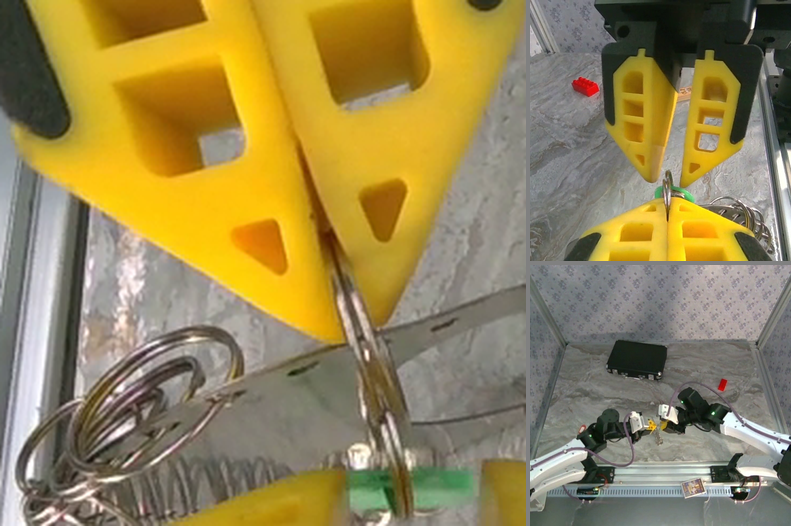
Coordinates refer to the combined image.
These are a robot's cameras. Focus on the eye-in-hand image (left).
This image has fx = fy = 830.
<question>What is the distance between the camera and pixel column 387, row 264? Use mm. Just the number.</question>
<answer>86</answer>
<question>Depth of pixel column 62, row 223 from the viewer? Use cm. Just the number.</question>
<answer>30.1</answer>
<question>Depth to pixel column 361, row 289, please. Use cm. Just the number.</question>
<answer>8.7</answer>
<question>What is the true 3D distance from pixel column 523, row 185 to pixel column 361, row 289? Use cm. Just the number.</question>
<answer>20.8</answer>
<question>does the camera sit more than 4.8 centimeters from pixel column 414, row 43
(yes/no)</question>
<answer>Yes.</answer>
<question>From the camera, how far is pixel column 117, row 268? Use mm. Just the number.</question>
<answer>290</answer>
